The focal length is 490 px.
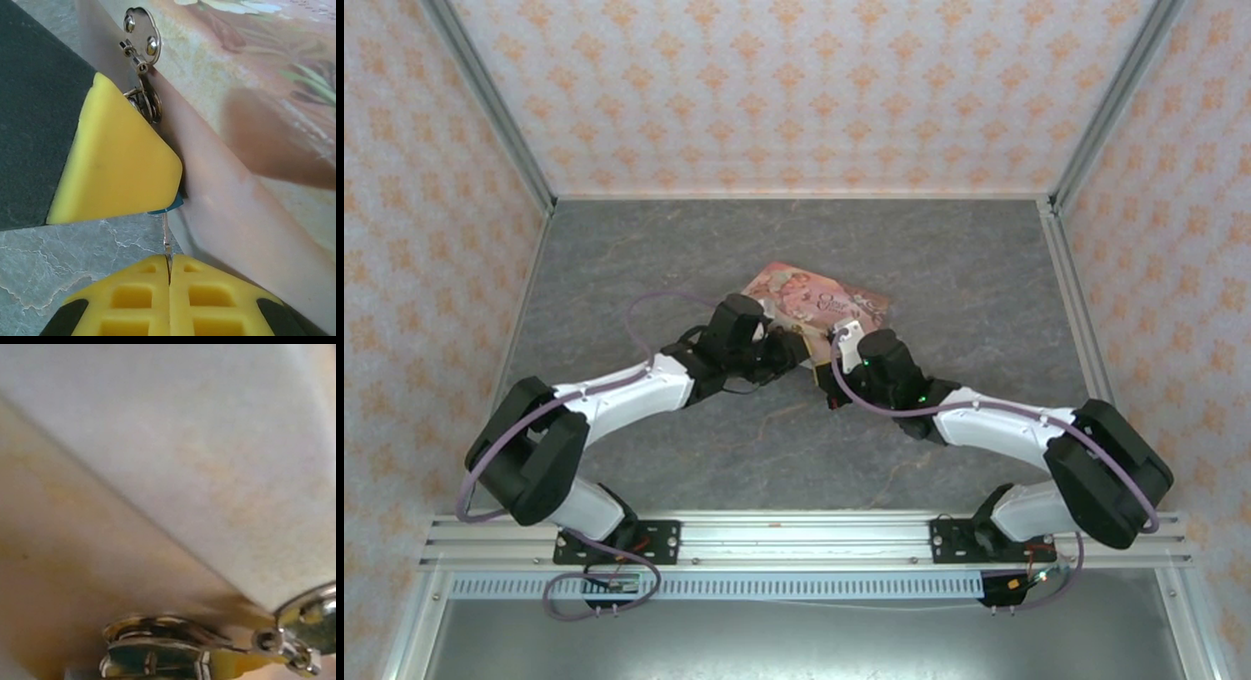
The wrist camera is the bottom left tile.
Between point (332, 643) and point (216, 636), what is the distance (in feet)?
0.065

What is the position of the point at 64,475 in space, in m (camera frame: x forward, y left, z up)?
(0.054, 0.011, 0.004)

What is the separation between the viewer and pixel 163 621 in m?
0.080

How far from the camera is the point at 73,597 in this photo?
0.077m

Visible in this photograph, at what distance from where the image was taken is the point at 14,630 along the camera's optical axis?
8.9 centimetres

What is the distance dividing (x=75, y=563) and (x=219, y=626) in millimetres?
28

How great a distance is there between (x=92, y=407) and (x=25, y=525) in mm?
21

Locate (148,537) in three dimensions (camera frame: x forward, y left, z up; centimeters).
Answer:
(6.4, 0.3, -0.3)

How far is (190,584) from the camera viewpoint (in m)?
0.072

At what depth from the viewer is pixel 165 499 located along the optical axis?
0.058 metres

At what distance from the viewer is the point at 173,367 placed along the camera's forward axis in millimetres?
45

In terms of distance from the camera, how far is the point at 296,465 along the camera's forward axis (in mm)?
56

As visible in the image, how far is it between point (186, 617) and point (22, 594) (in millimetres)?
27

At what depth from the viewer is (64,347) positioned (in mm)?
43

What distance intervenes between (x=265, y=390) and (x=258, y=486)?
13mm

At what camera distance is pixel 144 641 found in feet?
0.255

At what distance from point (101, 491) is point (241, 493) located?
16mm

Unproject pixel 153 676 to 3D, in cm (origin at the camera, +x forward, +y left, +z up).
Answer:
(7.6, 0.2, -2.6)
